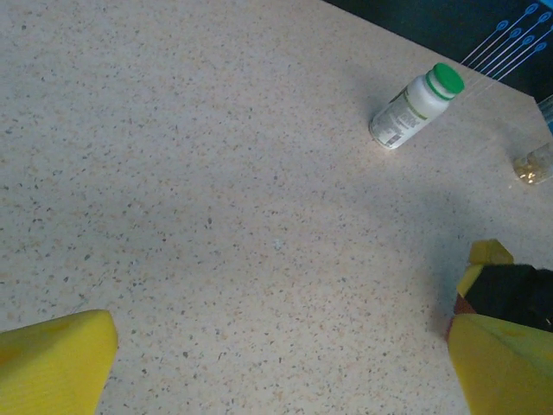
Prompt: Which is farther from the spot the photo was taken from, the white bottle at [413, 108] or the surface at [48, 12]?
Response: The farther one is the white bottle at [413, 108].

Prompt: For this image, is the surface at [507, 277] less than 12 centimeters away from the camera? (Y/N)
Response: N.

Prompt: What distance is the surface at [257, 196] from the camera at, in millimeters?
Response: 317 millimeters, roughly.

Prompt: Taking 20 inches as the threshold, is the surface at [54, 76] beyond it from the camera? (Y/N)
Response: N.

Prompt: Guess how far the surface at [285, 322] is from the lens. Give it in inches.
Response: It's roughly 10.9 inches from the lens.

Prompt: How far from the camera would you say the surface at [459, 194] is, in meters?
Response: The camera is 0.458 meters from the surface at [459, 194].

